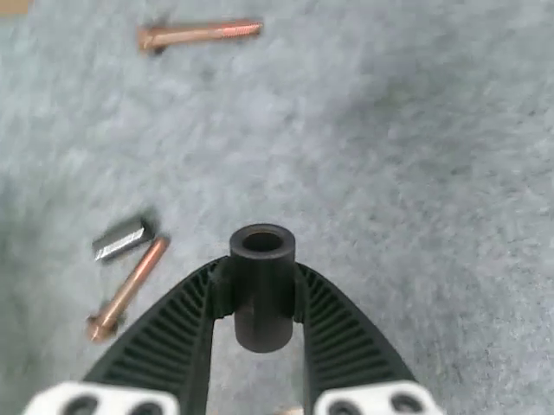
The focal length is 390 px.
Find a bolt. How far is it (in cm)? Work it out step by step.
Location: (102, 324)
Endpoints: (90, 339), (165, 250)
Size in pixels = √((165 - 90)² + (339 - 250)²) = 116 px
Physical size ≈ 7.3 cm
Depth = focal length × physical size / size in pixels = 390 × 7.3 / 116 = 24.5 cm
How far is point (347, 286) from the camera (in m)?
0.25
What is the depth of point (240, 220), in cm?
25.4
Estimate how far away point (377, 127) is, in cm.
24.6
